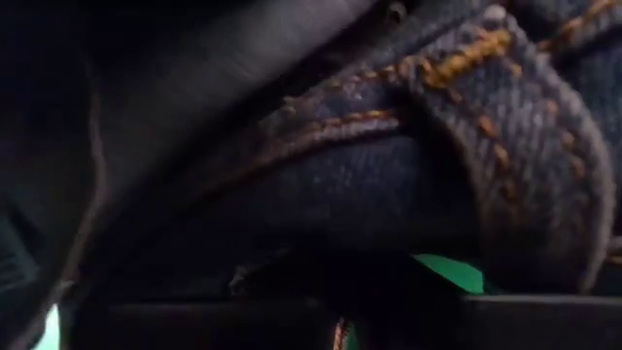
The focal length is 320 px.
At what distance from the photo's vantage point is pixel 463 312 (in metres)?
0.039

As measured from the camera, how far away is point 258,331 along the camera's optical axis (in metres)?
0.034

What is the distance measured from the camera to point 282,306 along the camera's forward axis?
3.4 cm

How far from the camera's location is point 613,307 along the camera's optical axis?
0.033 metres

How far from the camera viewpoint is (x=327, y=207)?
0.073 meters

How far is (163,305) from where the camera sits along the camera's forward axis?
0.110 feet

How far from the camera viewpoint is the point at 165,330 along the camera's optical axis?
0.113 ft

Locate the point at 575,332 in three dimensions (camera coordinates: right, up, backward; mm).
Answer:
(29, -17, -34)

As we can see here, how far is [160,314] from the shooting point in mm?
34

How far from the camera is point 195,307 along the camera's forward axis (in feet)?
0.110
